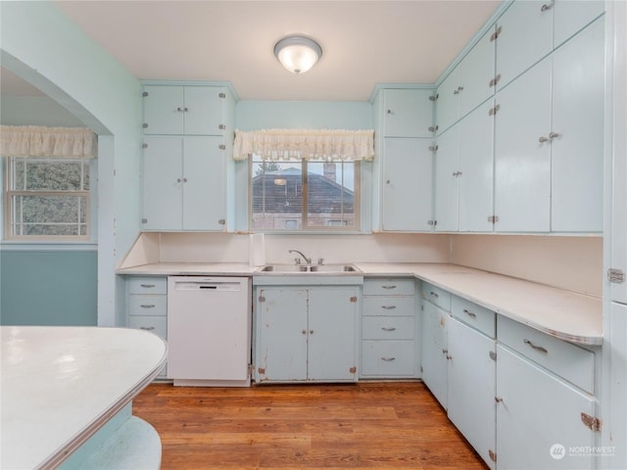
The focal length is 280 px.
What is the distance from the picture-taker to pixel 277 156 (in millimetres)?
2834

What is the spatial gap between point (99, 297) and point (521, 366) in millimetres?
2862

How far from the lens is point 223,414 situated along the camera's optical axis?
1961 millimetres

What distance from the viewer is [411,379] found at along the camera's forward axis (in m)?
2.37

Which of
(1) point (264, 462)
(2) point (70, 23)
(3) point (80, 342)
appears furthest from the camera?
(2) point (70, 23)

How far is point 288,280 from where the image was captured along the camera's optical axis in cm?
231

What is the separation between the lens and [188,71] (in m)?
2.42

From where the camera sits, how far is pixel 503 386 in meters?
1.35

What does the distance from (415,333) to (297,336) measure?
102cm

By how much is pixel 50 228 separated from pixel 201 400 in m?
2.33

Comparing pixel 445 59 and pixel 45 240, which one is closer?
pixel 445 59

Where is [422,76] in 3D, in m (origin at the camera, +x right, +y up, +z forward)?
(0.99, 1.43, 2.48)

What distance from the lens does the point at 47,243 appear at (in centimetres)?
272

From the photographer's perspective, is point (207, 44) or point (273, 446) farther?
point (207, 44)

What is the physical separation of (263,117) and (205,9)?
47.4 inches

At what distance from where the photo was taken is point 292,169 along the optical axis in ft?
9.89

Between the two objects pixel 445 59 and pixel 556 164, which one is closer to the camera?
pixel 556 164

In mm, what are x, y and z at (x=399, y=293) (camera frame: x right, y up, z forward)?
(739, -503, 2375)

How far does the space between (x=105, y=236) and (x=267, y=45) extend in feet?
6.53

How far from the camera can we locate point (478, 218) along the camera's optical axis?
6.37ft

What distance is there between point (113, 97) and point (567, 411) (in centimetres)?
335

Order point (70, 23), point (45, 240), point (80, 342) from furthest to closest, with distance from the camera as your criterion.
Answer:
1. point (45, 240)
2. point (70, 23)
3. point (80, 342)

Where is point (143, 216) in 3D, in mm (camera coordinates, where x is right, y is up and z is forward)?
(-1614, 172, 2615)
